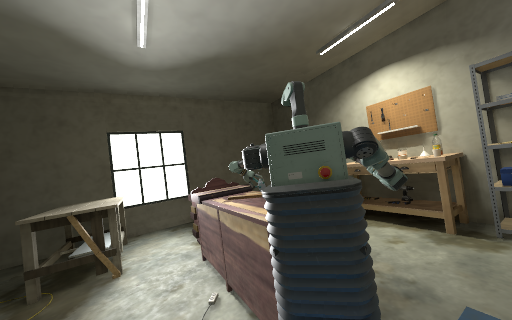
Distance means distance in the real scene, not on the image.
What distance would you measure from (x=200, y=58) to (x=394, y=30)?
116.99 inches

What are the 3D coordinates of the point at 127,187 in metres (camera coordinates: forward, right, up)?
(3.948, -2.546, -0.545)

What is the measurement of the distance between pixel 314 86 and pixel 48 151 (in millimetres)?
5116

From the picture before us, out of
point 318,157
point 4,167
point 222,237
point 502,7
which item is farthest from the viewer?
point 4,167

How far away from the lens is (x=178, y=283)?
1954 mm

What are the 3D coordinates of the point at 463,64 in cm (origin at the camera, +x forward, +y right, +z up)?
(243.1, 253.2, 116.5)

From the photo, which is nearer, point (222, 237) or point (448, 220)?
point (222, 237)

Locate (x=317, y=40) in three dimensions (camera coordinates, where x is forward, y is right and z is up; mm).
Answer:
(3004, 927, 1802)

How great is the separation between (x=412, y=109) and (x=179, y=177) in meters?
4.425

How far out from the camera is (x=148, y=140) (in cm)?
421.1

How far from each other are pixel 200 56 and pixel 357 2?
7.110 feet

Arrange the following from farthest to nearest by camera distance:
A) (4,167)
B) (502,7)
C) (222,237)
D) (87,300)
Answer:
(4,167), (502,7), (87,300), (222,237)

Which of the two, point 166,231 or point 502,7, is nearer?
point 502,7

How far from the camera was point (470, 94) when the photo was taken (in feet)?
7.890

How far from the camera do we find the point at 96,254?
7.082 feet

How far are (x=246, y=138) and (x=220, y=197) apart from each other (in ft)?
10.690

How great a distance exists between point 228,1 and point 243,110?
10.667 ft

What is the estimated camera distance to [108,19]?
2131 mm

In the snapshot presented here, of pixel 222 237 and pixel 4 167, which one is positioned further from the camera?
pixel 4 167

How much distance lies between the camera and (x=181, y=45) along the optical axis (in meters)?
2.712

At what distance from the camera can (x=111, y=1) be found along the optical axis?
6.318 ft

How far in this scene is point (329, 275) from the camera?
1.833ft

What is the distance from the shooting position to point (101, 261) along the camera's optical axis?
2.177 m
